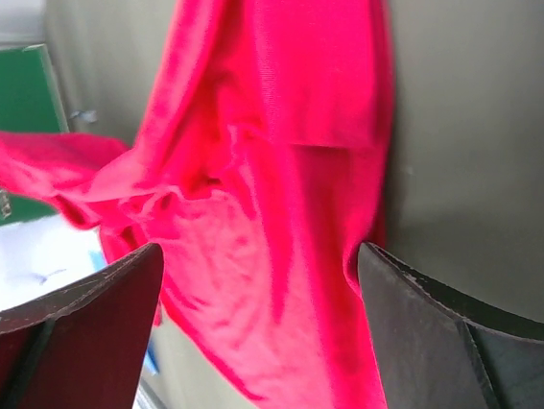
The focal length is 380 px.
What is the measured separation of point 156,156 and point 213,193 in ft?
0.147

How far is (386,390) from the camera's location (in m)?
0.117

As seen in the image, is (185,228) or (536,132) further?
(185,228)

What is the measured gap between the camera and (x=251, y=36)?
0.174 metres

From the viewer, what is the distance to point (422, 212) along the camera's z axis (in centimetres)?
13.2

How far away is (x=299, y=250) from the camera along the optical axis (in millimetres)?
175

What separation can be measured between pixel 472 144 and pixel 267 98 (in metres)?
0.083

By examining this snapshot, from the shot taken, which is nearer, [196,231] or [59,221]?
[196,231]

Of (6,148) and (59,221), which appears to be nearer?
(6,148)

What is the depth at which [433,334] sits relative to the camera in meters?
0.085

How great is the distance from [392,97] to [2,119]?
0.689m

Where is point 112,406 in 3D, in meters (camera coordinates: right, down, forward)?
(-0.042, 0.054, 0.099)

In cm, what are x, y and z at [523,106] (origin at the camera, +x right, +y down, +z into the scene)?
(6.7, -2.6, 9.9)

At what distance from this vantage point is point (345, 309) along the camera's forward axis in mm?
167

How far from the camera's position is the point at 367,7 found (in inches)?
4.94

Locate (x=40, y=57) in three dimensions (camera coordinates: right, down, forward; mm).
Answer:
(-397, -253, 632)

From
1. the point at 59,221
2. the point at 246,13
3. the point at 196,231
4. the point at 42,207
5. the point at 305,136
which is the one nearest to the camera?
the point at 305,136

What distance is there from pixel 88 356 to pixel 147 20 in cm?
27.7

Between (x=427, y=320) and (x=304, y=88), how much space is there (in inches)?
3.80

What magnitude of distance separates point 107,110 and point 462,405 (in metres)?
0.471

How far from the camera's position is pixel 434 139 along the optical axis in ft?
0.400

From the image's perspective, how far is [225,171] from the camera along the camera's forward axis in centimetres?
23.0

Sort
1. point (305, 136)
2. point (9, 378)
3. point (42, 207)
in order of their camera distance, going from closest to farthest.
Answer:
point (9, 378) → point (305, 136) → point (42, 207)
